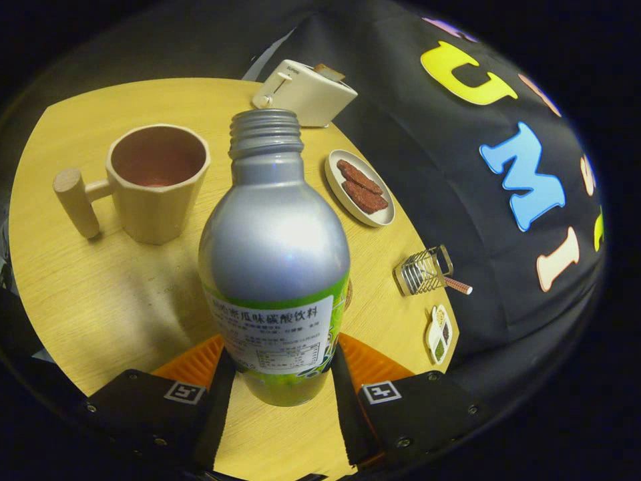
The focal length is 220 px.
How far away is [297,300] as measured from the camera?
0.070 m

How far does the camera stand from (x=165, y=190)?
11.3 centimetres

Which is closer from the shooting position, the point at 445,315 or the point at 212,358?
the point at 212,358

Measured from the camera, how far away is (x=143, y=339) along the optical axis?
5.26 inches

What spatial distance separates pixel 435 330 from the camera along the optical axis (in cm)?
39.9

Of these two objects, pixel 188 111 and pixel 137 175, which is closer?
pixel 137 175

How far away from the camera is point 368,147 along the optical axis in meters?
0.660

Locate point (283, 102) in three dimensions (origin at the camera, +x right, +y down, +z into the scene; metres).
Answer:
(-0.061, -0.325, 0.358)

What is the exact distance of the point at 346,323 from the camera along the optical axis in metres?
0.283

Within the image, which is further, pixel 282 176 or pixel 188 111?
pixel 188 111

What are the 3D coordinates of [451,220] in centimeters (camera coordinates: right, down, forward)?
(41.2, -7.6, 59.5)

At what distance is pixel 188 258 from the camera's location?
201mm

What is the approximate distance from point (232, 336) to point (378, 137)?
0.737 metres

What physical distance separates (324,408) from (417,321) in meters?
0.274

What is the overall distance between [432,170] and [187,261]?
67.4 cm

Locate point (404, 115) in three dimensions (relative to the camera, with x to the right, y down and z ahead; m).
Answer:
(0.284, -0.450, 0.547)

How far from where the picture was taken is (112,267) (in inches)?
5.63

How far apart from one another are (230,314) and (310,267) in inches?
1.46

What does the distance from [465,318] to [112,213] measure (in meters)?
0.984

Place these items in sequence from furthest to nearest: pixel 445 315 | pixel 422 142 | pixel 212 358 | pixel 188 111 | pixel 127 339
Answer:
pixel 422 142
pixel 445 315
pixel 188 111
pixel 127 339
pixel 212 358

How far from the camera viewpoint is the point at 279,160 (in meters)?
0.072

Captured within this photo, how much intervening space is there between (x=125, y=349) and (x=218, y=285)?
18.0 cm

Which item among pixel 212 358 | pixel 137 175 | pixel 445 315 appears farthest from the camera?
pixel 445 315
